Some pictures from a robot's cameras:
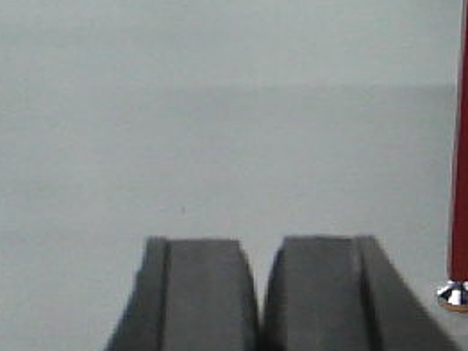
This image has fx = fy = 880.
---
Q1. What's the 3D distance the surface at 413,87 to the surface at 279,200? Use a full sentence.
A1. Going straight from the surface at 413,87 to the surface at 279,200 covers 2.0 ft.

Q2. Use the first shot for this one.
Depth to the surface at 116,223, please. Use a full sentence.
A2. The distance between the camera and the surface at 116,223 comes out to 5.8 ft.

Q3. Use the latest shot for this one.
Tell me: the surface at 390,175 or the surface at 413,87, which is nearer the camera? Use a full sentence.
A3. In the depth comparison of the surface at 390,175 and the surface at 413,87, the closer one is the surface at 390,175.

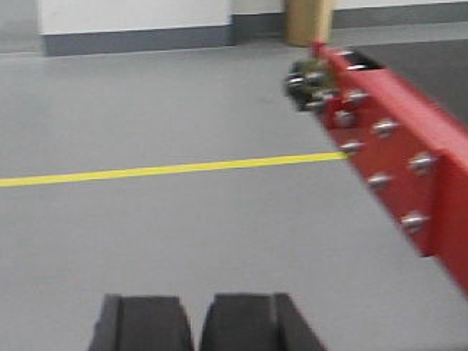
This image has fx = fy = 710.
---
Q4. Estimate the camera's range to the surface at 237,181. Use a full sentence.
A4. The camera depth at the surface at 237,181 is 7.3 ft.

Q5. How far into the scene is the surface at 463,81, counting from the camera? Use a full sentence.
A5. The estimated depth of the surface at 463,81 from the camera is 2.6 ft.

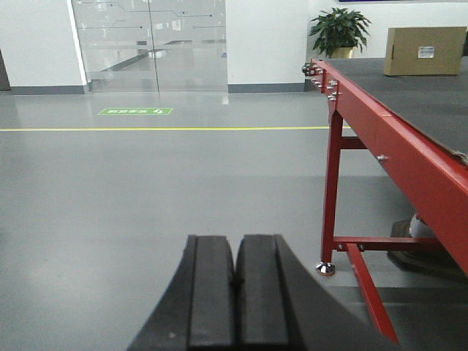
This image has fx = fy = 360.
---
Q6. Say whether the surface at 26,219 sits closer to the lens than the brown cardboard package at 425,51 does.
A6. No.

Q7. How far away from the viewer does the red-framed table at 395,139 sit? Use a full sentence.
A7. Along the camera's viewing axis, the red-framed table at 395,139 is 2.3 ft out.

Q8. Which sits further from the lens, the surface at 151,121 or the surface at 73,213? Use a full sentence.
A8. Looking at the surface at 73,213 and the surface at 151,121, the one further back is the surface at 151,121.

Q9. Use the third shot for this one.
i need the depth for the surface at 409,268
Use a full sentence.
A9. The camera sees the surface at 409,268 at a depth of 4.8 ft.

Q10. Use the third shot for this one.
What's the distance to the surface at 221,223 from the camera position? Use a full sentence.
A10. The camera is separated from the surface at 221,223 by 5.8 ft.

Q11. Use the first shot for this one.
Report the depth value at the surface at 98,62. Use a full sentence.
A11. The range from the camera to the surface at 98,62 is 8.0 ft.

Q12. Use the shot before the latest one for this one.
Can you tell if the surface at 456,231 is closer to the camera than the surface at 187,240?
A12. Yes.

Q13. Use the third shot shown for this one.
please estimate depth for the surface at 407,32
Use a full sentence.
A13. Measured from the camera, the surface at 407,32 is 4.0 ft away.

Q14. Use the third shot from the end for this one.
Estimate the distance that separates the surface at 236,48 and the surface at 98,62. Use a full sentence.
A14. distance from the surface at 236,48 to the surface at 98,62 is roughly 1.3 ft

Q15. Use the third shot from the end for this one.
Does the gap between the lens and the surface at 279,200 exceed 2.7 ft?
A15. Yes.

